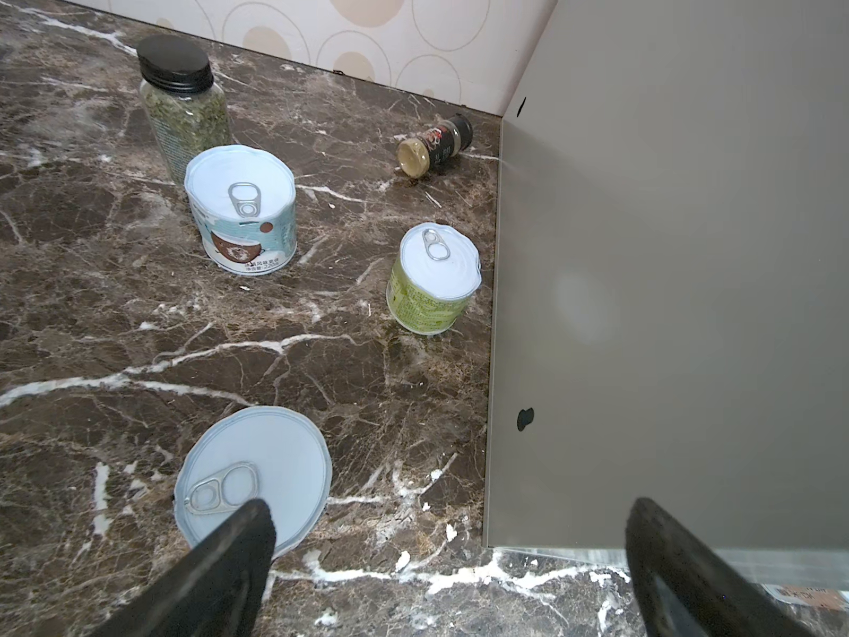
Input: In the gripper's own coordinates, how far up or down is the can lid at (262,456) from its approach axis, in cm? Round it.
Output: Down: 6 centimeters
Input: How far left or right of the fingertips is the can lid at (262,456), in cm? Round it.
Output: Left: 10 centimeters
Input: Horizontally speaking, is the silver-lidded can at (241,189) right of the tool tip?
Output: No
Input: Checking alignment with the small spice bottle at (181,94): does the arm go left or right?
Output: Left
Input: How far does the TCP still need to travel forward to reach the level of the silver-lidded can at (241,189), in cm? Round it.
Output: 22 centimeters
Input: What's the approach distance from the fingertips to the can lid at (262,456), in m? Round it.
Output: 0.08 meters
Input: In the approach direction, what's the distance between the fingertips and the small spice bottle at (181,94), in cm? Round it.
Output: 23 centimeters
